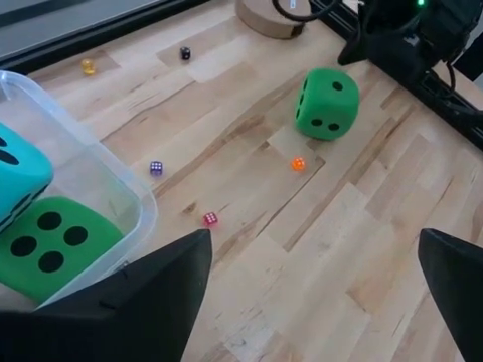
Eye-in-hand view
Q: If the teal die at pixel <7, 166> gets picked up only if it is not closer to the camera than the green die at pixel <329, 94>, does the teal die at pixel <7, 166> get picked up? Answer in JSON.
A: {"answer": "no"}
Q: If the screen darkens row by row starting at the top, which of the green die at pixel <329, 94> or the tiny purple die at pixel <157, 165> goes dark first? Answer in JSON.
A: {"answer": "the green die"}
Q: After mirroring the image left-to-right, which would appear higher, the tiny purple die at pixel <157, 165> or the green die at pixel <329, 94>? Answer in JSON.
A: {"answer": "the green die"}
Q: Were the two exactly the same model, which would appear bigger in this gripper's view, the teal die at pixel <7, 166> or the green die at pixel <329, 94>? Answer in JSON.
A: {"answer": "the teal die"}
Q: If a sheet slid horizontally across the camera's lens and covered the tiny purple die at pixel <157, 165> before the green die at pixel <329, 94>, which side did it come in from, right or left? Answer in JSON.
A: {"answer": "left"}
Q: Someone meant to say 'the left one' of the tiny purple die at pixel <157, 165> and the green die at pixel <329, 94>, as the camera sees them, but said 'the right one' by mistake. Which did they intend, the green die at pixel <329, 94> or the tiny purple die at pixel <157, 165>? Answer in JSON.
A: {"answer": "the tiny purple die"}
